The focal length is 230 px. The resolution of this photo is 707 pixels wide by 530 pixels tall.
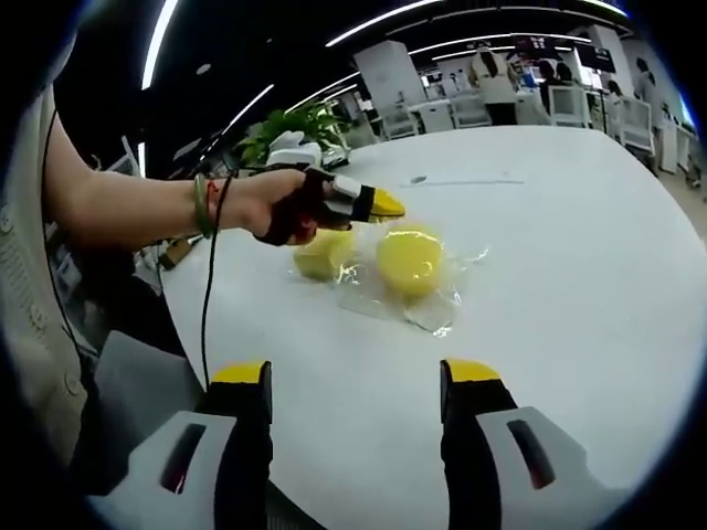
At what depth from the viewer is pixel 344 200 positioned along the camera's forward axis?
0.268 metres

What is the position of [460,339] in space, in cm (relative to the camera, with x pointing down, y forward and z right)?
(7.5, 19.8, 10.0)

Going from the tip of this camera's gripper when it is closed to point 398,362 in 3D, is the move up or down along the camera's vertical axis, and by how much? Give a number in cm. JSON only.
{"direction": "down", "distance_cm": 4.3}

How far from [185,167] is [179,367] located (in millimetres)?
6450

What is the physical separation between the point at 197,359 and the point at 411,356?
1.210 ft

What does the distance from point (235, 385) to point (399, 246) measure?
0.226 meters

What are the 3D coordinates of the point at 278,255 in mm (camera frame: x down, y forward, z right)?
(-13, 502, -169)

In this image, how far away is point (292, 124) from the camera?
0.673 metres

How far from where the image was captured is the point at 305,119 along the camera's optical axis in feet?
2.257

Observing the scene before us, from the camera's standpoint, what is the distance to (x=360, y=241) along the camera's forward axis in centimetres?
41.1

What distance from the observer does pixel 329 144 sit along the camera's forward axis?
0.759 m

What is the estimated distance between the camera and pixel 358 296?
304 millimetres

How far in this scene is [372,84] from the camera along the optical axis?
4.187 m

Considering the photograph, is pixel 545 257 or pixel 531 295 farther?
pixel 545 257

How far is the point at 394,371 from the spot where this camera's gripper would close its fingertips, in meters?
0.092

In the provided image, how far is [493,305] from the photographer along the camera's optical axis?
208 millimetres

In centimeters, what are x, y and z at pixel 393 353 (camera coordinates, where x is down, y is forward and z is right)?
(9.2, 21.7, 3.9)

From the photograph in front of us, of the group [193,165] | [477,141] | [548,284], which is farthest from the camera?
[193,165]

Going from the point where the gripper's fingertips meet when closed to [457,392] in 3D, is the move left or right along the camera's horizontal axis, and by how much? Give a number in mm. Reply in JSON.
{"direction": "right", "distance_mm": 28}

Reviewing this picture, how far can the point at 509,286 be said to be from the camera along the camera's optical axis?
8.45 inches

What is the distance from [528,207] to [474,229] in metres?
0.114

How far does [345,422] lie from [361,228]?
34.4 cm

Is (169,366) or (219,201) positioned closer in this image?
(219,201)

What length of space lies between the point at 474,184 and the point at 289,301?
41.3cm

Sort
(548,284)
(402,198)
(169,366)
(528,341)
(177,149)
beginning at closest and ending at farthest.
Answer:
1. (528,341)
2. (548,284)
3. (169,366)
4. (402,198)
5. (177,149)

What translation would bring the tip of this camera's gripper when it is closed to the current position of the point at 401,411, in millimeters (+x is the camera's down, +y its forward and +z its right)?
(73, 39, 28)

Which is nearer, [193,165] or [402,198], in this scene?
[402,198]
